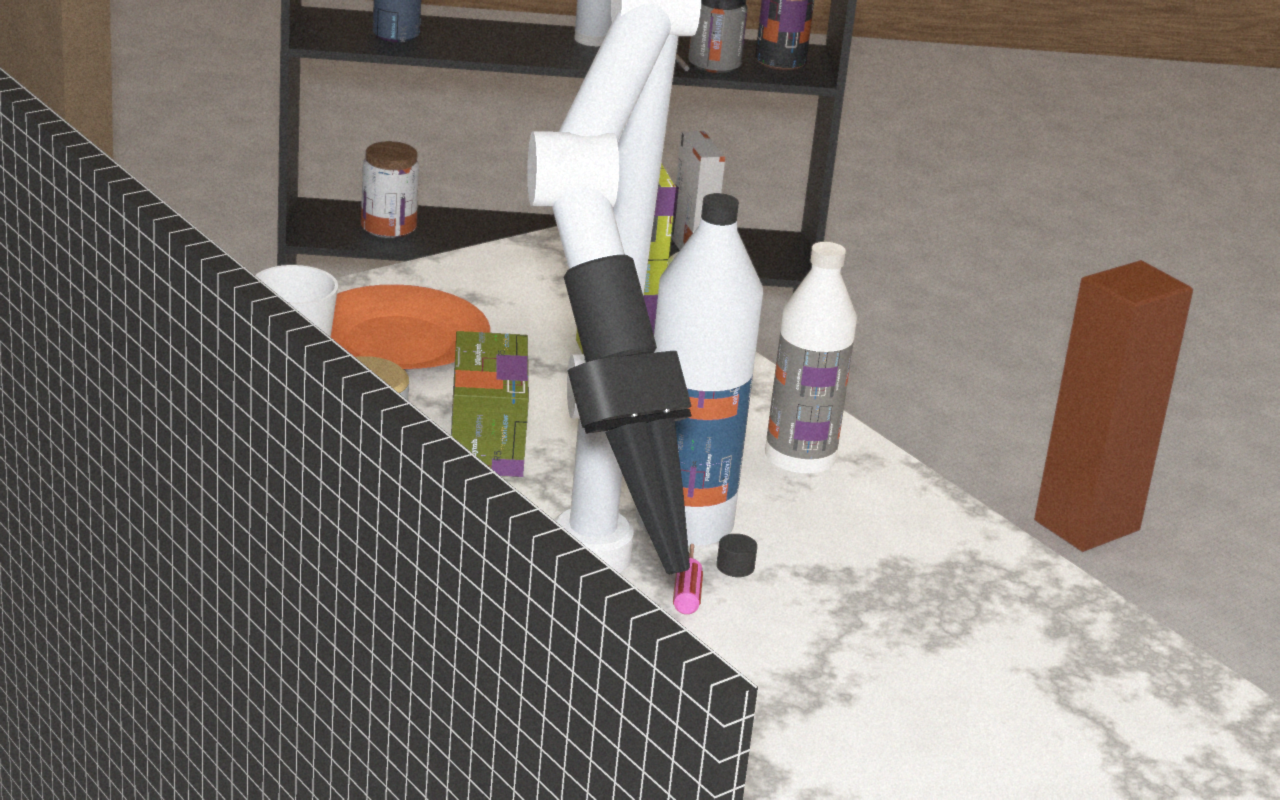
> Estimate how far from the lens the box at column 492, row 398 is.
7.0 ft
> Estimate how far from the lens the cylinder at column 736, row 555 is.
6.7 ft
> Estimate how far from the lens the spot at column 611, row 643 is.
4.2 ft
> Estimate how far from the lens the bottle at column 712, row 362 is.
6.6 ft
